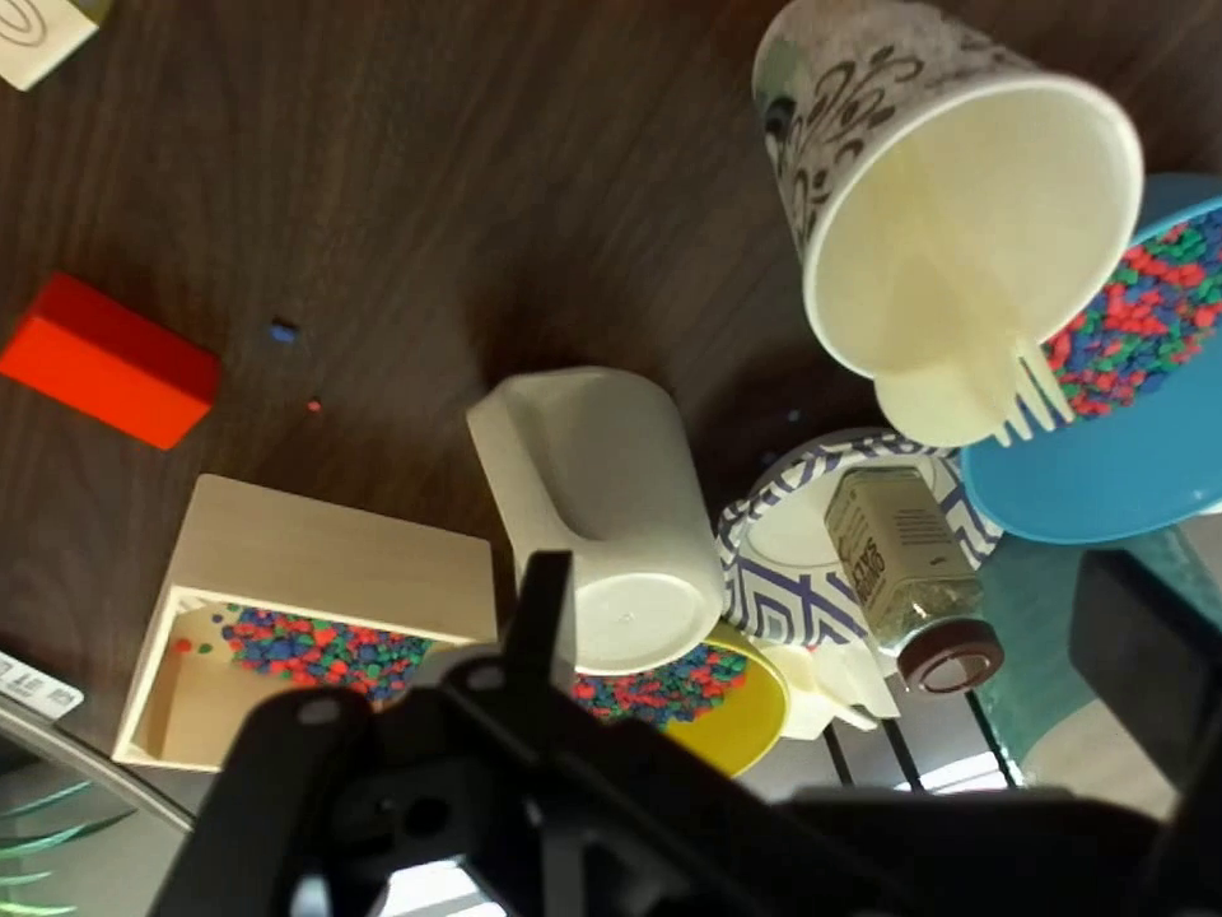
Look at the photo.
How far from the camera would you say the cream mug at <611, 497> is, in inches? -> approx. 13.7 in
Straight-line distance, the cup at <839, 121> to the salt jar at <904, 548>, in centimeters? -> approx. 23.2 cm
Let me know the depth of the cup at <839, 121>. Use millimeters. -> approx. 242 mm
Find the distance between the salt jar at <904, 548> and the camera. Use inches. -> approx. 16.8 in
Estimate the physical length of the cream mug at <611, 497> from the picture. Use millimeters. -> approx. 127 mm
